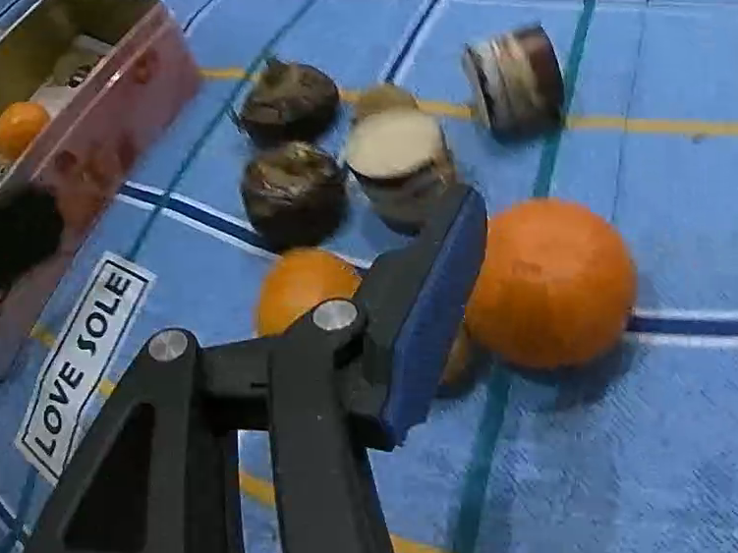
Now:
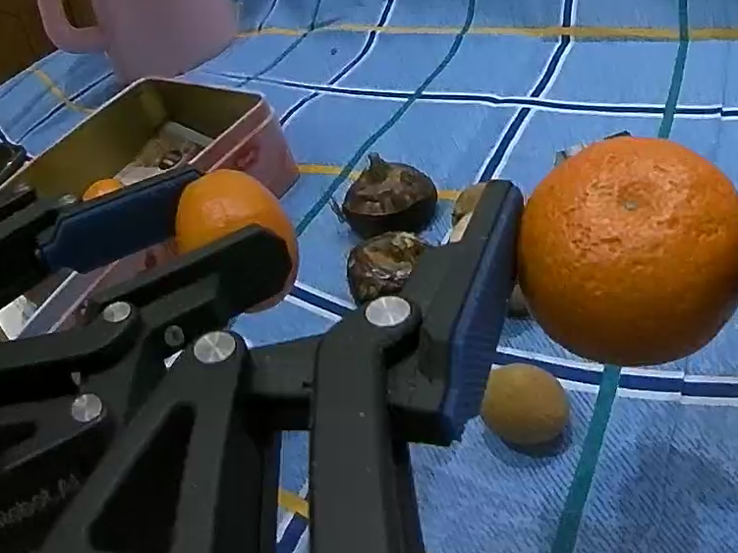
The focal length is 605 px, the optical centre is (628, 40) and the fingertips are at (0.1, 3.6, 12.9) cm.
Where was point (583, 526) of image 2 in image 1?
[493, 479]
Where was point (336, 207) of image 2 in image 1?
[235, 116]
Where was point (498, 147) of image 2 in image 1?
[406, 41]
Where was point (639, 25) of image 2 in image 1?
out of view
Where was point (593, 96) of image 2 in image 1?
out of view
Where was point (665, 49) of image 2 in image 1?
out of view
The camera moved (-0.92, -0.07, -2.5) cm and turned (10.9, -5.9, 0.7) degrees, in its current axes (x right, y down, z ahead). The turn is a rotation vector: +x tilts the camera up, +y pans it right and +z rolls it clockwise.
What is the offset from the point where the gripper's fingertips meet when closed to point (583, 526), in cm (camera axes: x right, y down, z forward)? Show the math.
Match in image 1: (493, 479)
Lens distortion: too large to triangulate
Depth by eye ≈ 12.3 cm
Right of the camera ≈ -1.2 cm
Down from the camera ≈ 13.1 cm
Offset = (right, down, depth) − fingertips = (-1.2, 13.1, 12.3) − (0.1, 3.6, 12.9) = (-1.3, 9.5, -0.6) cm
Between the fingers? no
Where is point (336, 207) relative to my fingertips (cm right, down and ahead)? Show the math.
Match in image 1: (235, 116)
Lens distortion: too large to triangulate
Depth by eye ≈ 24.0 cm
Right of the camera ≈ -13.0 cm
Down from the camera ≈ 7.5 cm
Offset = (right, down, depth) − fingertips = (-13.0, 7.5, 24.0) − (0.1, 3.6, 12.9) = (-13.1, 3.9, 11.1) cm
Between the fingers? no
